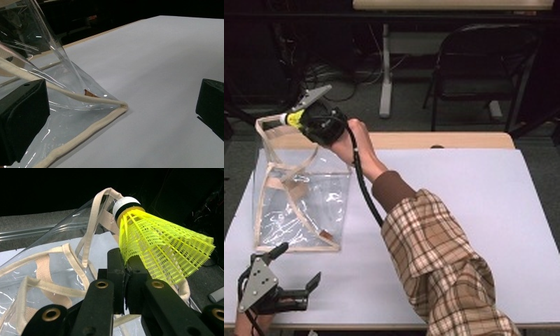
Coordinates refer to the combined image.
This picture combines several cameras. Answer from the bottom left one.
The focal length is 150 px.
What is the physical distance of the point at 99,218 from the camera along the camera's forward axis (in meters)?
0.247

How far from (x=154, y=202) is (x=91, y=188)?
557 mm

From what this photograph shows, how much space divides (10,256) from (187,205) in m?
1.464

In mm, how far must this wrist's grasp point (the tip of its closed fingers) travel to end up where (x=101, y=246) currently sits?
300

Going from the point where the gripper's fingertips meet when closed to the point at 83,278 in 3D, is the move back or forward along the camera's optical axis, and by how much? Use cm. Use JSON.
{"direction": "forward", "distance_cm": 13.0}

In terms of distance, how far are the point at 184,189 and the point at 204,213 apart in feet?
1.554

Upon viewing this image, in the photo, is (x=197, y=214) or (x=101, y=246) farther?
(x=197, y=214)

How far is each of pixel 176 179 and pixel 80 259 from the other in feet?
3.868

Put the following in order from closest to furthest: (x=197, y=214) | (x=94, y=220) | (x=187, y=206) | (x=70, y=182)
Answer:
(x=94, y=220)
(x=70, y=182)
(x=187, y=206)
(x=197, y=214)

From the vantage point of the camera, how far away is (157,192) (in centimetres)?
124.4

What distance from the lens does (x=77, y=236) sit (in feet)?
0.830

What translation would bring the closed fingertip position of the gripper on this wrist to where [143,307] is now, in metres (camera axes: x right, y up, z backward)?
(0.010, -0.022, 0.034)

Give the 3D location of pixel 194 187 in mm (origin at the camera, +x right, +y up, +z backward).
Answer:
(671, 524, -1251)

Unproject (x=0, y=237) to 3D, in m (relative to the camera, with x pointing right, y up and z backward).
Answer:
(-0.832, 0.108, -1.112)

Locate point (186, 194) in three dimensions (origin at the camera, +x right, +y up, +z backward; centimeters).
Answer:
(63.0, 48.3, -129.5)

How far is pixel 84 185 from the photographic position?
3.491ft

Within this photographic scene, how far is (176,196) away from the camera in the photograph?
1.296 metres

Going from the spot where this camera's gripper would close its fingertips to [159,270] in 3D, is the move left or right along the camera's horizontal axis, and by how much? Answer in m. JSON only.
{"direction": "right", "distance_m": 0.035}

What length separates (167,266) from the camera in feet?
0.427

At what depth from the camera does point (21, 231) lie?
46.71 inches

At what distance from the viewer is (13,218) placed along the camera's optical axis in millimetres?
1239

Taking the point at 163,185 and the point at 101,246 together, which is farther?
the point at 163,185

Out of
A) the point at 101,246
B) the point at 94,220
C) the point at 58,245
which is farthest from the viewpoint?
the point at 101,246

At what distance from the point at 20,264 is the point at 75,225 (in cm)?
10.5

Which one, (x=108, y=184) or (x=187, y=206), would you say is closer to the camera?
(x=108, y=184)

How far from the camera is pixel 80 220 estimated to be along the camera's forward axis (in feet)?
0.773

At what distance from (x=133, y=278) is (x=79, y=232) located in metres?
0.189
